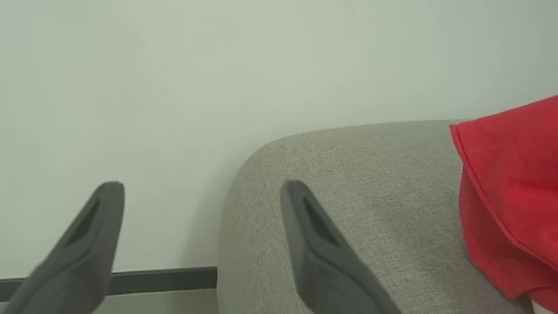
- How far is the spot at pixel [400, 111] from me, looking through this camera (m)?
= 0.522
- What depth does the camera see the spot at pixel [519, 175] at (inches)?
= 8.7
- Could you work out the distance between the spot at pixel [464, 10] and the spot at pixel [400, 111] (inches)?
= 4.9
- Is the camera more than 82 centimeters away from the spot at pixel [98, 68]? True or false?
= false
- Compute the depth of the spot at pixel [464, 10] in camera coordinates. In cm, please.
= 46.5
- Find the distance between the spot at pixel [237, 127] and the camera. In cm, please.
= 49.5
